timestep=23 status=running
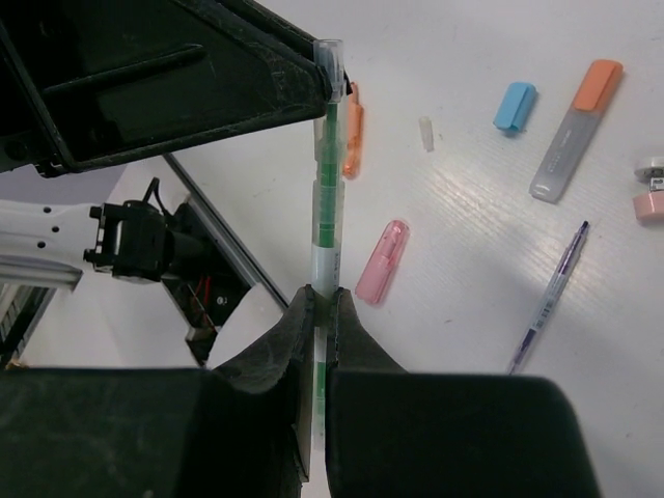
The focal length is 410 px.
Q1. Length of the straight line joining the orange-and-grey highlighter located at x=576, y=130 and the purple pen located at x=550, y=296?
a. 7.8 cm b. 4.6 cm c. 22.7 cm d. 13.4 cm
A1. d

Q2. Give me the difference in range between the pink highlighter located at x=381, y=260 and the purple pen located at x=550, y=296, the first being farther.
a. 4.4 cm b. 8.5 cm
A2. b

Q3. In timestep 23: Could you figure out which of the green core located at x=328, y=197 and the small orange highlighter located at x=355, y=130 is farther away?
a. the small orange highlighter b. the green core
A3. a

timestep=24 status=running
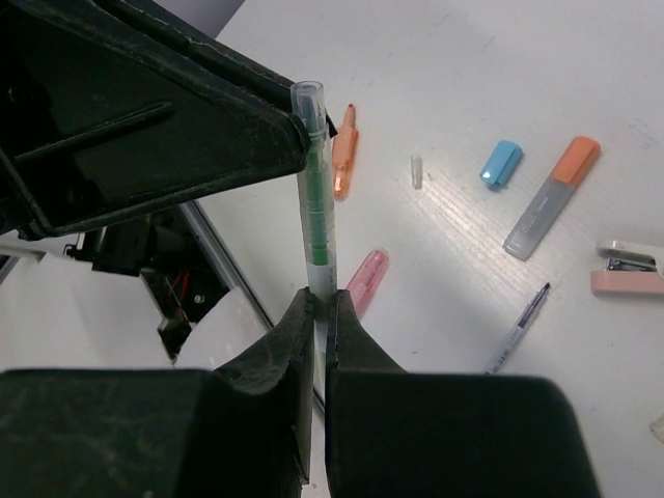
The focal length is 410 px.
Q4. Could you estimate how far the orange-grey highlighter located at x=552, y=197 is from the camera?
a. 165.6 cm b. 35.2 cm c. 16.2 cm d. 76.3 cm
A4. b

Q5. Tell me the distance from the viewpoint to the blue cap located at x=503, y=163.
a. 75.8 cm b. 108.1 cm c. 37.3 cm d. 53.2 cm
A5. c

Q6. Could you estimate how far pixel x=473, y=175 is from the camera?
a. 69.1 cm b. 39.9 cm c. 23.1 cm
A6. b

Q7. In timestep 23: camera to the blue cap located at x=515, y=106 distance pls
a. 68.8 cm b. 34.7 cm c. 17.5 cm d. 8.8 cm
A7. b

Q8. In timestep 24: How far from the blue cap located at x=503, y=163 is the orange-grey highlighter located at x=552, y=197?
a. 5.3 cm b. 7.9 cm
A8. a

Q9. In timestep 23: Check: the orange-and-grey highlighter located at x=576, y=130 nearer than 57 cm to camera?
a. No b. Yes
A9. b

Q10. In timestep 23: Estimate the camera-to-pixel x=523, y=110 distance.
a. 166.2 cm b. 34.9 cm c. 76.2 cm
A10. b

